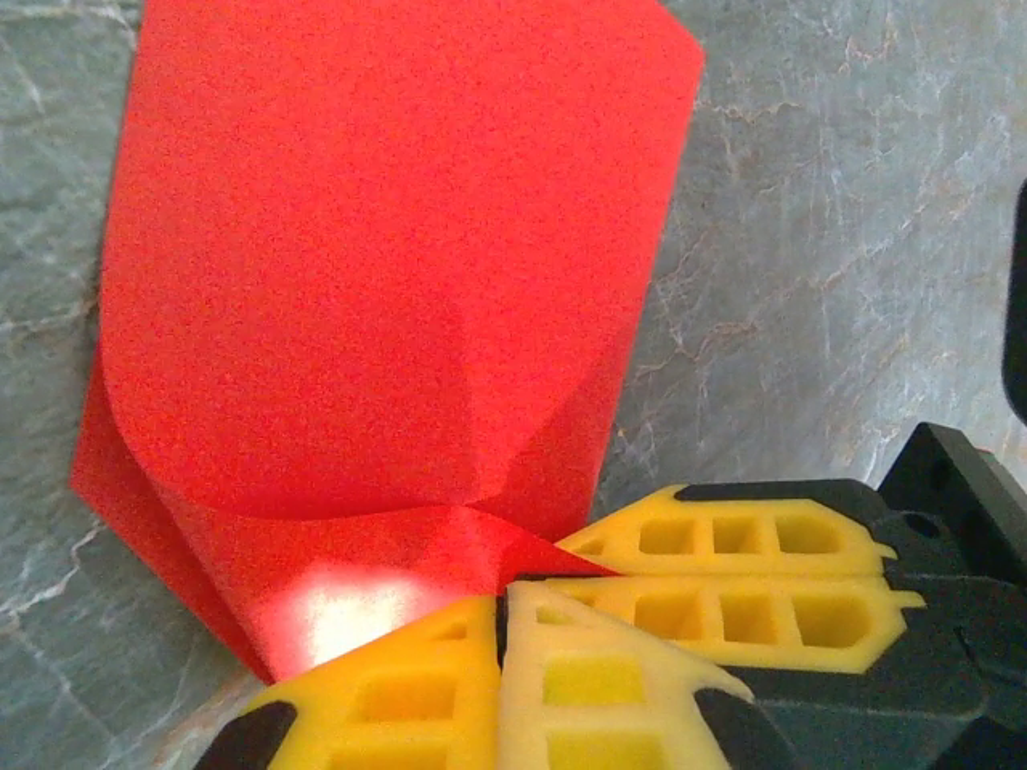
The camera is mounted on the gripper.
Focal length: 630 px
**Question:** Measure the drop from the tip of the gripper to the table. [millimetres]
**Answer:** The tool tip's height over the table is 23mm.

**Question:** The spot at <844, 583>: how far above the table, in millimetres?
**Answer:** Relative to the table, the height of the spot at <844, 583> is 52mm.

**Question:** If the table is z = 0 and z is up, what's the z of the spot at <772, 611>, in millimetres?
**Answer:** Relative to the table, the height of the spot at <772, 611> is 46mm.

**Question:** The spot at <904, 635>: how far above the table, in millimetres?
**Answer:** The spot at <904, 635> is 63mm above the table.

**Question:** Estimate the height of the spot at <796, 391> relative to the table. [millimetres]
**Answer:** Relative to the table, the height of the spot at <796, 391> is 0mm.

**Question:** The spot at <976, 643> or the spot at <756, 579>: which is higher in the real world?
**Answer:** Of the spot at <976, 643> and the spot at <756, 579>, the spot at <976, 643> is higher.

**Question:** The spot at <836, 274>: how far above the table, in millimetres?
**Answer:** Relative to the table, the height of the spot at <836, 274> is 0mm.

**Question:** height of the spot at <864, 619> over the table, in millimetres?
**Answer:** Measured up from the table, the spot at <864, 619> is at 57mm.

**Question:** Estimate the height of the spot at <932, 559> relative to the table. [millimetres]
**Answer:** The spot at <932, 559> is 60mm above the table.

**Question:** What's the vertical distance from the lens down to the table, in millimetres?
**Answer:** The lens's height over the table is 87mm.

